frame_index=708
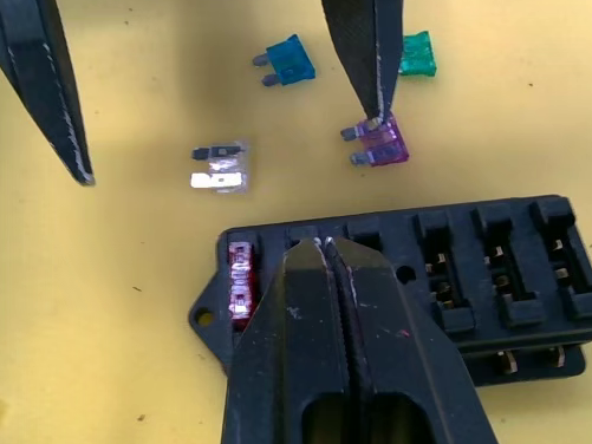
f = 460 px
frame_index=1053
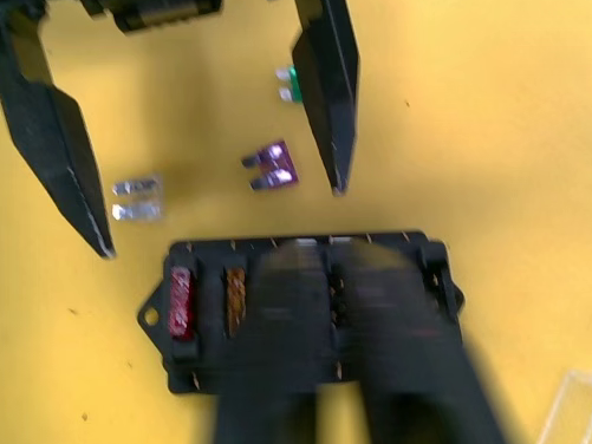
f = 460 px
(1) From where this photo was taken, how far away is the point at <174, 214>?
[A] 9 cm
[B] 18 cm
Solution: B
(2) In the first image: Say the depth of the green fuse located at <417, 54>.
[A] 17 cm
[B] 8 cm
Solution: A
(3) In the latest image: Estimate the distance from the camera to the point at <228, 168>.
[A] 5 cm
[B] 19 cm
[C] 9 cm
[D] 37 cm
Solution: B
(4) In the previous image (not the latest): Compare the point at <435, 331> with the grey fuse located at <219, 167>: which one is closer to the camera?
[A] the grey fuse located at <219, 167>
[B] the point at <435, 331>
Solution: B
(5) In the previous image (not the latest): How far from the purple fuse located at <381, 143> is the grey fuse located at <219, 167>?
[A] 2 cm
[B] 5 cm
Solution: B
